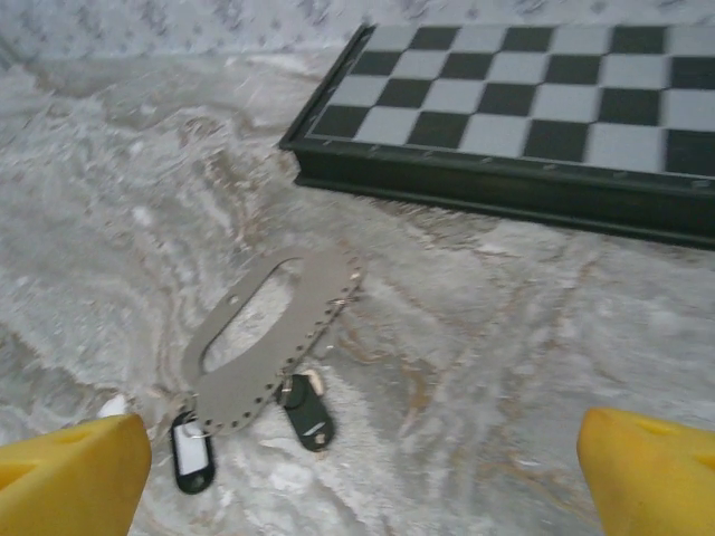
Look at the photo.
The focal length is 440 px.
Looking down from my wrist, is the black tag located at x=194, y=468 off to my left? Yes
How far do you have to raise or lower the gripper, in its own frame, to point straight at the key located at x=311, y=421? Down: 114 millimeters
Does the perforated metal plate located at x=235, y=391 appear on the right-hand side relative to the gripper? No
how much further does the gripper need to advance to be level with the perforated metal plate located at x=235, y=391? About 144 millimeters
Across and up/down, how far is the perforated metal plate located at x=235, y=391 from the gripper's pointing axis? Left: 78 millimeters, down: 114 millimeters
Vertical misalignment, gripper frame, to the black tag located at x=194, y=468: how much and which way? Down: 138 millimeters
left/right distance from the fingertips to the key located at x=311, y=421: Left: 28 millimeters
